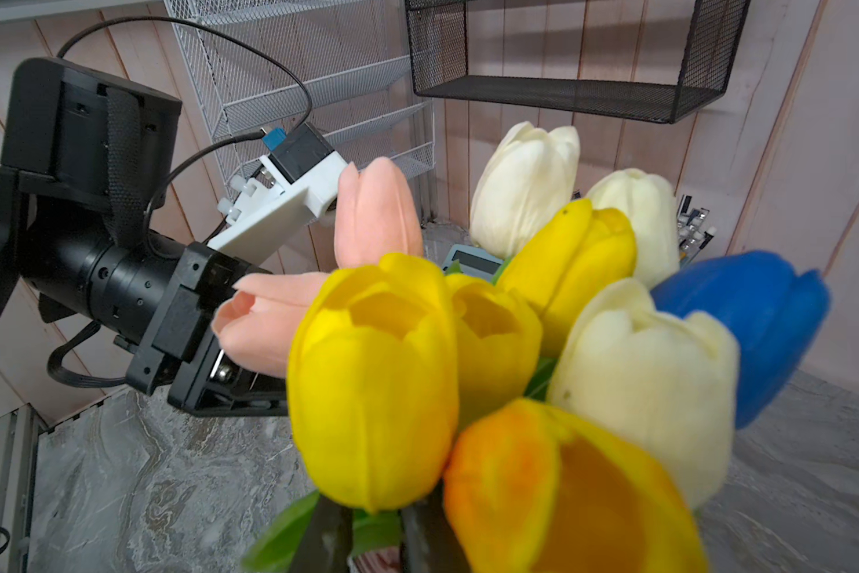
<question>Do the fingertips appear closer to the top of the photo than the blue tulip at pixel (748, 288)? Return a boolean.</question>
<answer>False</answer>
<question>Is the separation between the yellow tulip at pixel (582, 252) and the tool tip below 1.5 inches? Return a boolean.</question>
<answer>False</answer>
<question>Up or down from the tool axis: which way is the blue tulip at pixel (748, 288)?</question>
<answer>Up</answer>
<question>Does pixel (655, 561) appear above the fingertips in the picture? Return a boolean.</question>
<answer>False</answer>
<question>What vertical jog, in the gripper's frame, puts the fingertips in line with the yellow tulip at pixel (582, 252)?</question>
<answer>Up 1.8 inches</answer>
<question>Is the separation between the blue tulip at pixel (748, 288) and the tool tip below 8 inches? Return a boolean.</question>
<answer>True</answer>
